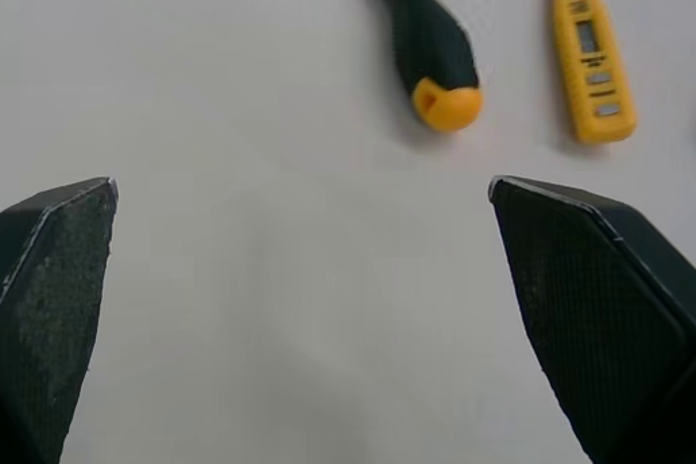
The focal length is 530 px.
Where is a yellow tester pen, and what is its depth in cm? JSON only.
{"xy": [595, 77], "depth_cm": 19.6}
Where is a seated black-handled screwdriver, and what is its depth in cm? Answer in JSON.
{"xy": [433, 54], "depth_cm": 19.2}
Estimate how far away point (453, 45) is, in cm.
19.4
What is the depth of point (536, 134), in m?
0.19
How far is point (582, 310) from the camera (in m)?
0.07
